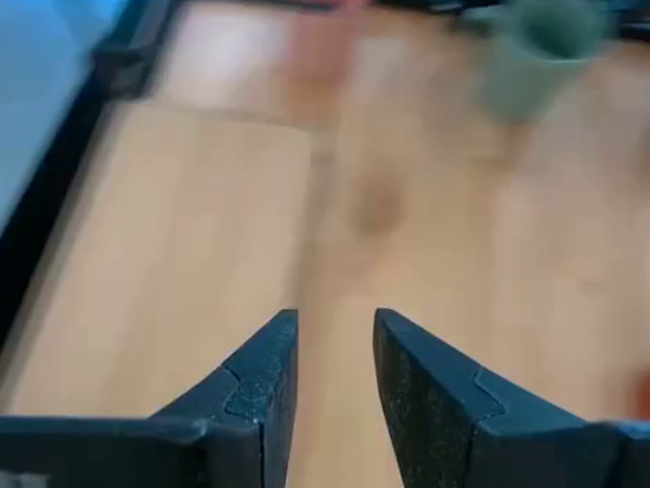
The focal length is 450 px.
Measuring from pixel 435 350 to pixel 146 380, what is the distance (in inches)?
12.03

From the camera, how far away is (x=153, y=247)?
1.209ft

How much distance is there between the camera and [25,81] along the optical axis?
138.2 cm

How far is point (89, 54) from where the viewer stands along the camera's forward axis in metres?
0.454

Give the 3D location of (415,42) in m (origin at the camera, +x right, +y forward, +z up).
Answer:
(0.103, 0.528, 0.234)

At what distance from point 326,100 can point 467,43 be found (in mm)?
185

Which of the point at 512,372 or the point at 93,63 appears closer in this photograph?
the point at 512,372

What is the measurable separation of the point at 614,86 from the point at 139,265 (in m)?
0.536

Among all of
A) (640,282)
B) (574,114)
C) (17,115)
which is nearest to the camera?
(640,282)

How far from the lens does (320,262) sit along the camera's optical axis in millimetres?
421

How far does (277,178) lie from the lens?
40.2 cm

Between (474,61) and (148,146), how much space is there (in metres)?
0.371

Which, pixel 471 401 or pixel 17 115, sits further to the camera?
pixel 17 115

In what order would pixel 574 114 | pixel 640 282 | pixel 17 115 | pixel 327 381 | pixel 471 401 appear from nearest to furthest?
1. pixel 471 401
2. pixel 327 381
3. pixel 640 282
4. pixel 574 114
5. pixel 17 115

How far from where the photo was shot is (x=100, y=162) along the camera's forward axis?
39.2 centimetres

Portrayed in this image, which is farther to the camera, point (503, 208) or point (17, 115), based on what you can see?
point (17, 115)

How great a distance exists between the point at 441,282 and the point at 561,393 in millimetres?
134

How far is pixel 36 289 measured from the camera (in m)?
0.358

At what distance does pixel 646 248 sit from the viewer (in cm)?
44.8

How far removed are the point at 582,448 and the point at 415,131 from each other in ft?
1.534

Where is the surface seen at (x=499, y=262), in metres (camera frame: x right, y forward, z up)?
(0.163, 0.433, -0.018)

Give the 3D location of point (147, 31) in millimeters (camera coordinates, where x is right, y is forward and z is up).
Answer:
(-197, 483, 236)

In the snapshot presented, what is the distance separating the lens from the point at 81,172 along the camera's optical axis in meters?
0.410
